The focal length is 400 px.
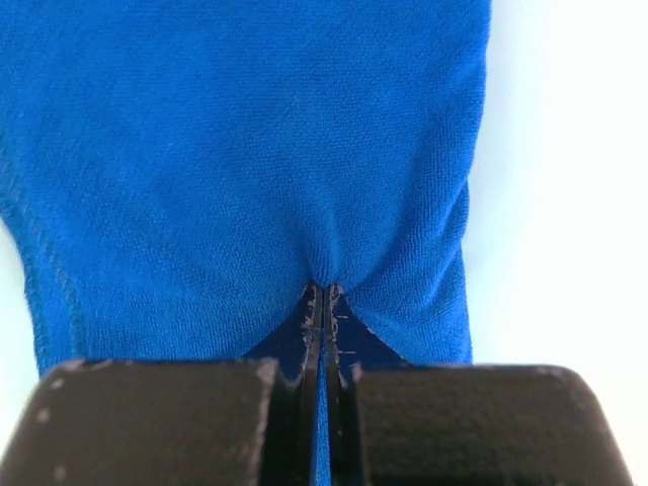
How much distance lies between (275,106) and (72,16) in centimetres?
7.1

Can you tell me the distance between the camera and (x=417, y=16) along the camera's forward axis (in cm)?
13.4

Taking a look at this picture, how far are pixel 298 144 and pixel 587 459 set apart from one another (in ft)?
0.411

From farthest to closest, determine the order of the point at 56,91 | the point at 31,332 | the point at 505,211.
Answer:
the point at 505,211, the point at 31,332, the point at 56,91

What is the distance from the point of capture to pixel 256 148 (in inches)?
5.50

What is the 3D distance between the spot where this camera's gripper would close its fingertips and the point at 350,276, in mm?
12

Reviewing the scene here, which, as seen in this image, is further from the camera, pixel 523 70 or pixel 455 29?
pixel 523 70

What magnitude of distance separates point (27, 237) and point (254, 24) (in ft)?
0.362

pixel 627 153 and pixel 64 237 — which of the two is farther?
pixel 627 153

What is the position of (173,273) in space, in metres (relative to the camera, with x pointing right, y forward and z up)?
(-0.056, 0.145, -0.011)

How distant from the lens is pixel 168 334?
0.149 m

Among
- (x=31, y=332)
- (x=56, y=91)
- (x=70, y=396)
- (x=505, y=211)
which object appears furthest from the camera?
(x=505, y=211)

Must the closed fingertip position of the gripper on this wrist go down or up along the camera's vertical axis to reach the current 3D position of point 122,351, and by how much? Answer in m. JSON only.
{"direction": "down", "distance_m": 0.023}

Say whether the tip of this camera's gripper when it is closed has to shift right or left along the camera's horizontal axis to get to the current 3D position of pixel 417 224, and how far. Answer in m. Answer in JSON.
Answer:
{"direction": "right", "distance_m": 0.035}

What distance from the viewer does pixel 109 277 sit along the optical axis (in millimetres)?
144

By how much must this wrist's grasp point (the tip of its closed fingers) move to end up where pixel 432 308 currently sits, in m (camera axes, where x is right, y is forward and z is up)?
(0.043, 0.002, -0.007)

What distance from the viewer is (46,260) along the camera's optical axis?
0.143m

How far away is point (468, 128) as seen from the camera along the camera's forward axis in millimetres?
141

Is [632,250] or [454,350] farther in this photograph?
[632,250]

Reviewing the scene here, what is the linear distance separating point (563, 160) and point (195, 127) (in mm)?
165

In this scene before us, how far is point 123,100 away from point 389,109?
0.092m

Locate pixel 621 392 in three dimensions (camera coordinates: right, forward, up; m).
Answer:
(0.164, 0.218, -0.083)

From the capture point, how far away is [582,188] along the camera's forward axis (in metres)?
0.190

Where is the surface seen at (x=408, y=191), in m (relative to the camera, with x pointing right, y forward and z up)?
(0.030, 0.145, 0.019)

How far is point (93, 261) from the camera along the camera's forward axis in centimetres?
14.2

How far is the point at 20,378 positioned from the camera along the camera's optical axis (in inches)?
6.28

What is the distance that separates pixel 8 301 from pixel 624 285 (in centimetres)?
28.5
